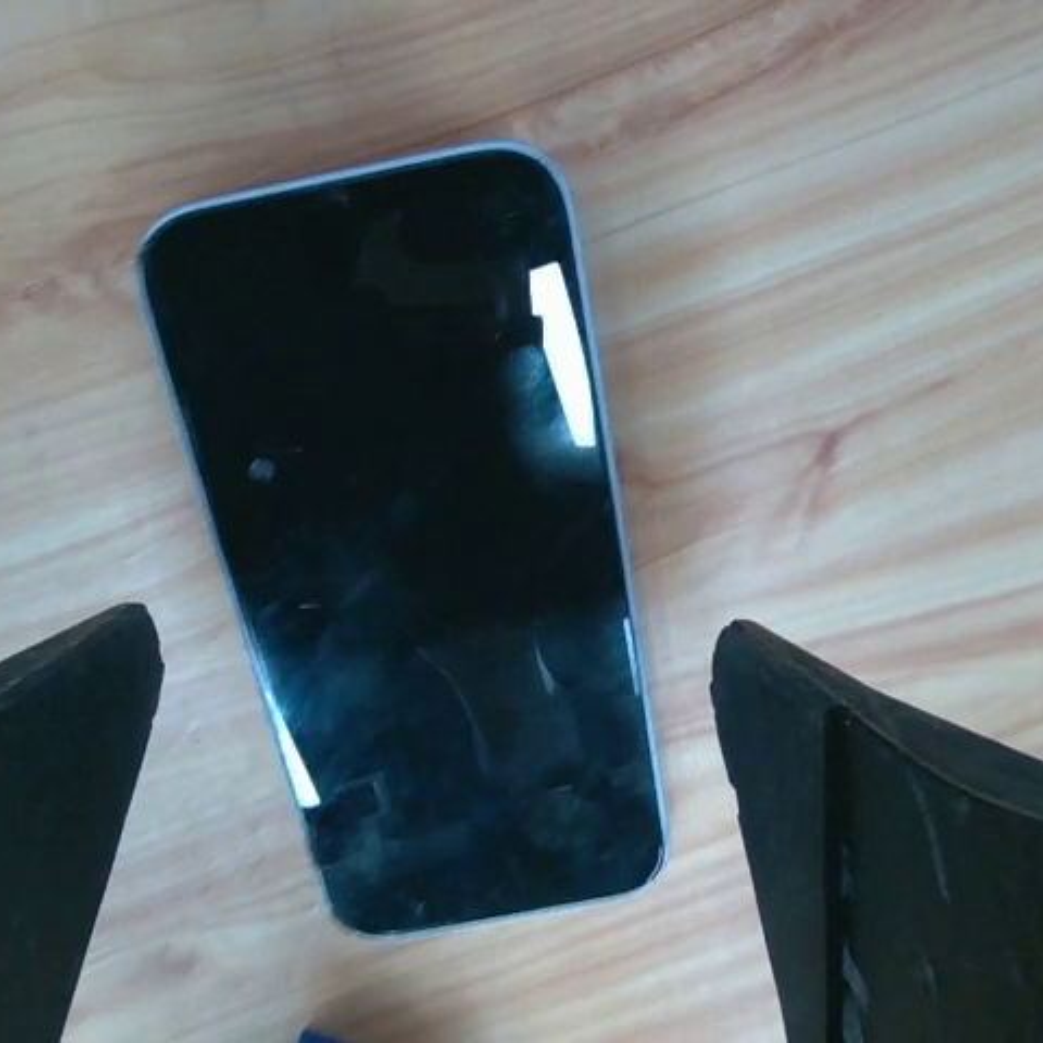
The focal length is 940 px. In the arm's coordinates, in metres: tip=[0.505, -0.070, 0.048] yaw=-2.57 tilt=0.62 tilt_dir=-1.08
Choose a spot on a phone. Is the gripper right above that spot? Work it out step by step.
Phone: at (405, 546)
Going straight down, the gripper lands at: (430, 586)
Error right in the image ≈ -0.005 m
Error up in the image ≈ 0.008 m
Image right, in the arm's axes = (cos(yaw), sin(yaw)) = (cos(-2.57), sin(-2.57)) = (-0.841, -0.541)
Image up, in the arm's axes = (-sin(yaw), cos(yaw)) = (0.541, -0.841)
Move = error right * image right + error up * image up = -0.005 * (-0.841, -0.541) + 0.008 * (0.541, -0.841) = (0.009, -0.004) m
Target = tip + move = (0.505, -0.070) + (0.009, -0.004) = (0.514, -0.074) m
Length of the move = sqrt(0.009^2 + (-0.004)^2) = 0.010 m
Lined up (within 0.02 m)? 0.010 < 0.02, so yes
